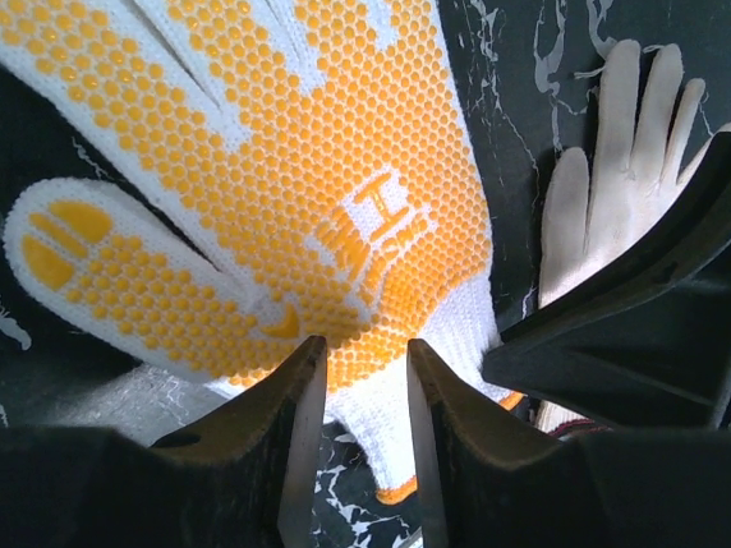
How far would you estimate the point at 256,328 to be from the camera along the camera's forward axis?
0.151 meters

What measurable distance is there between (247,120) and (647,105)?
0.216 meters

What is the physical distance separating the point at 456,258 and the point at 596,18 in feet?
0.442

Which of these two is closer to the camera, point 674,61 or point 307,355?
point 307,355

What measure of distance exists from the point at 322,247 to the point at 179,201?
0.044 m

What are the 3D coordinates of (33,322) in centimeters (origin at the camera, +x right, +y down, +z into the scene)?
(-8.9, 1.3, 13.3)

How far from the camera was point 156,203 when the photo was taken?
132 millimetres

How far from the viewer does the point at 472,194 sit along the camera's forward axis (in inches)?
7.34

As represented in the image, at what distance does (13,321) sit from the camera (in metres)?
0.130

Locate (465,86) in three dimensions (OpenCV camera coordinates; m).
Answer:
(0.039, -0.072, 0.193)

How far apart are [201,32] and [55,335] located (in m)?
0.089

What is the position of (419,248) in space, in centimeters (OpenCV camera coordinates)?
(1.9, -0.9, 18.0)

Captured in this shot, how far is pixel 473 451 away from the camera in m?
0.065

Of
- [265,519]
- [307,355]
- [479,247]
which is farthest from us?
[479,247]

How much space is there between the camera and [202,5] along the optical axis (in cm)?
12.3

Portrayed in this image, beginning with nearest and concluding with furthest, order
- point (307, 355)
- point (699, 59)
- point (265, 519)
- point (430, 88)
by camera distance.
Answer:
point (265, 519) → point (307, 355) → point (430, 88) → point (699, 59)

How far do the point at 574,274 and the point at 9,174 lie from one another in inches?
9.30

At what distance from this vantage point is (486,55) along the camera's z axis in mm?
195

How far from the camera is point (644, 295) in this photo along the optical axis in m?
0.156

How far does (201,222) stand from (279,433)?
0.252 ft

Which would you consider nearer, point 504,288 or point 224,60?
point 224,60

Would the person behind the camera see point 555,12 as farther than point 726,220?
Yes

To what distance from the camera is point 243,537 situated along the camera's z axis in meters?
0.060
